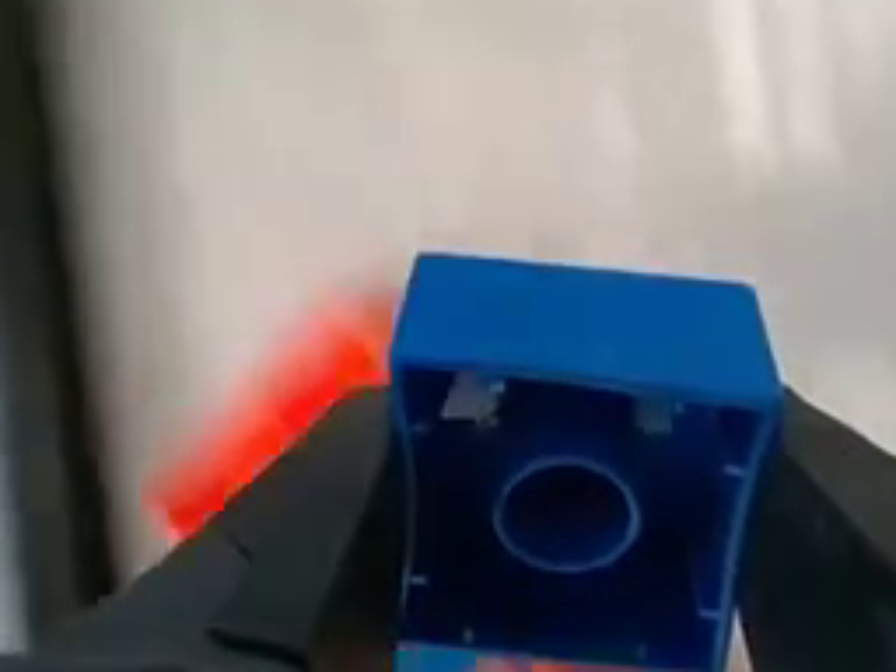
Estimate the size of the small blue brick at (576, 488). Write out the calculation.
Physical size ≈ 3.5 cm
Opposite edges: (560, 657), (598, 270)
Apparent size = sqrt((598 - 560)^2 + (657 - 270)^2) = 389 px
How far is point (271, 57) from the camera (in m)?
0.236
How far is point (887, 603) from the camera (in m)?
0.070
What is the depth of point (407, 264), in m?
0.227
